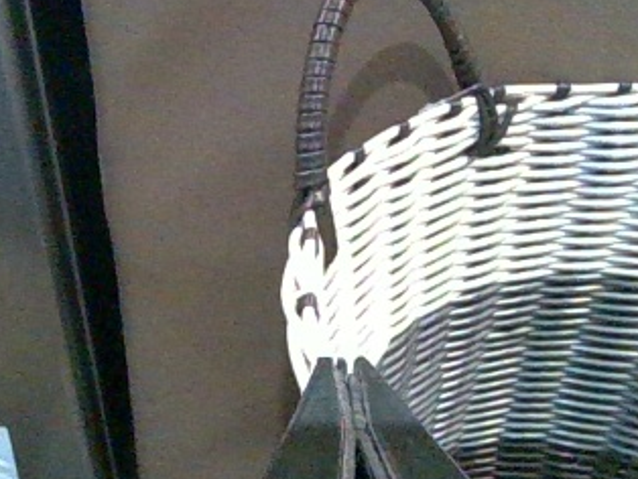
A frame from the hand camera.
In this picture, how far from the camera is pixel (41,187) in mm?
around 449 mm
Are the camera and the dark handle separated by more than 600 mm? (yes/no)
no
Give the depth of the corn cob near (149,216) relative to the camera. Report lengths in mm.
not in frame
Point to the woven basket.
(622,228)
